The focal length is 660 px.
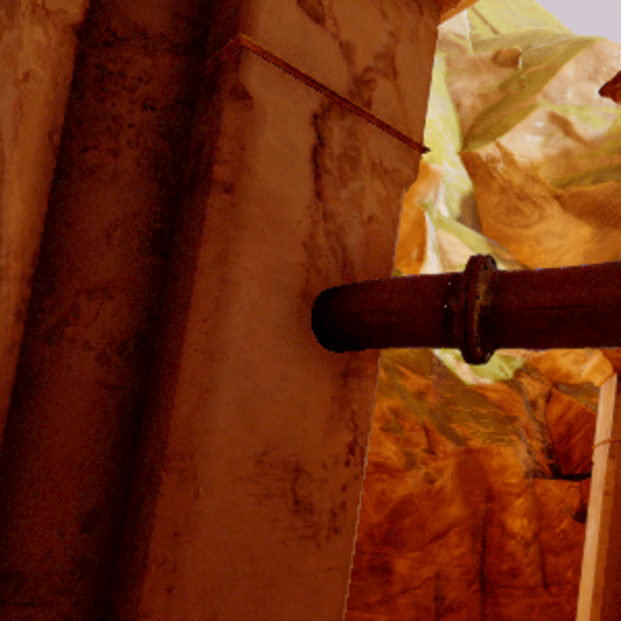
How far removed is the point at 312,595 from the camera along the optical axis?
16.2ft

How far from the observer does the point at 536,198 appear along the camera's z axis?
20.2m

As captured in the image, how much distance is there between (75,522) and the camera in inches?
177

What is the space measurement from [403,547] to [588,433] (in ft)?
19.6

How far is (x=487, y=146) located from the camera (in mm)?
20312

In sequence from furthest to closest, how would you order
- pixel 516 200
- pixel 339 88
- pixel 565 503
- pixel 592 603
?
pixel 516 200 > pixel 565 503 > pixel 592 603 > pixel 339 88

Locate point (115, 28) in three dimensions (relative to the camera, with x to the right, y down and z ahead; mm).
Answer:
(-1478, -2041, 5273)

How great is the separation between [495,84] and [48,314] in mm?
20848

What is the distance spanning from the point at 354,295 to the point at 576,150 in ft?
60.3

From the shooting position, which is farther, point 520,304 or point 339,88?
point 339,88

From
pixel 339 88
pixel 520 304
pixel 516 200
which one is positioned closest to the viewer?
pixel 520 304

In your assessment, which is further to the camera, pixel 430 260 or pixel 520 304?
pixel 430 260

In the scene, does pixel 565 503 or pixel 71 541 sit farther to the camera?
pixel 565 503

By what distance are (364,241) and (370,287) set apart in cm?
89

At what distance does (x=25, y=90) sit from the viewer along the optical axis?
4.39 meters

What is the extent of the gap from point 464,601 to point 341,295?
8.76m

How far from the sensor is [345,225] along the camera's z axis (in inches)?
222

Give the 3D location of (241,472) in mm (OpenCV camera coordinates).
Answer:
(-506, 1199, 4696)

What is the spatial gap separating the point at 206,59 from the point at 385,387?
7445 millimetres

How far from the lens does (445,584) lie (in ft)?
37.0

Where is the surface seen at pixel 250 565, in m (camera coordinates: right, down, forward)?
(-0.45, 1.89, 4.63)

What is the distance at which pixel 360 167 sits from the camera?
229 inches

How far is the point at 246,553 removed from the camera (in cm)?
463
